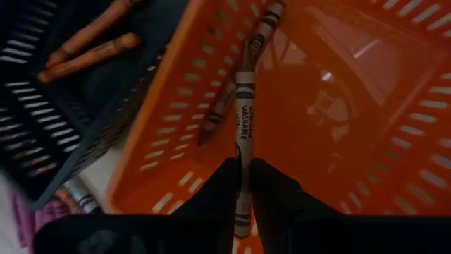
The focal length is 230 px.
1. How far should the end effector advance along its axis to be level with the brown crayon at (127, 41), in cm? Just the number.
5.4
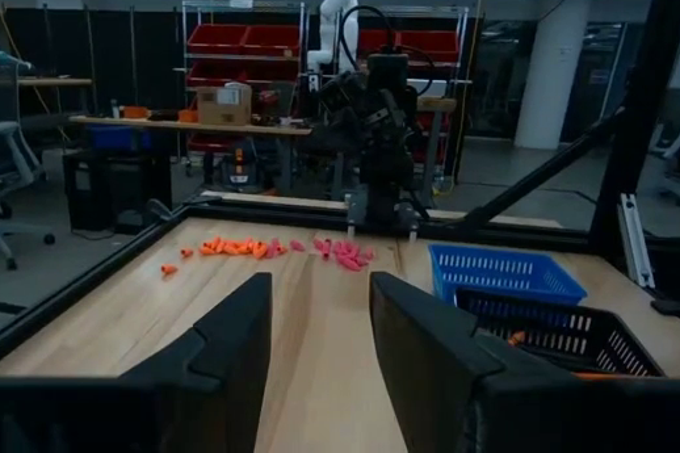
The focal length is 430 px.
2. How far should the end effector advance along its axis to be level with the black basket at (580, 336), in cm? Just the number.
26.9
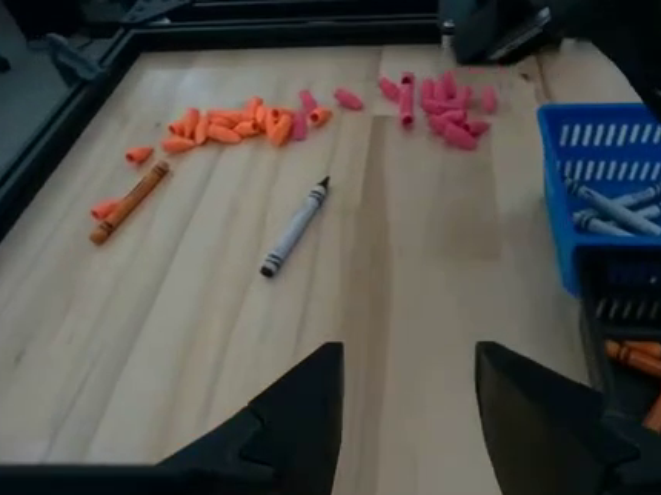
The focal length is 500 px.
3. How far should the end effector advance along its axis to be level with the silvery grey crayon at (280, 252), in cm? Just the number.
20.0
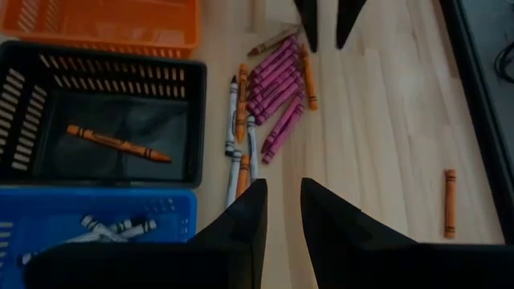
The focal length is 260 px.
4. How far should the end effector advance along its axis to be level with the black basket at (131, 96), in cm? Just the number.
16.1
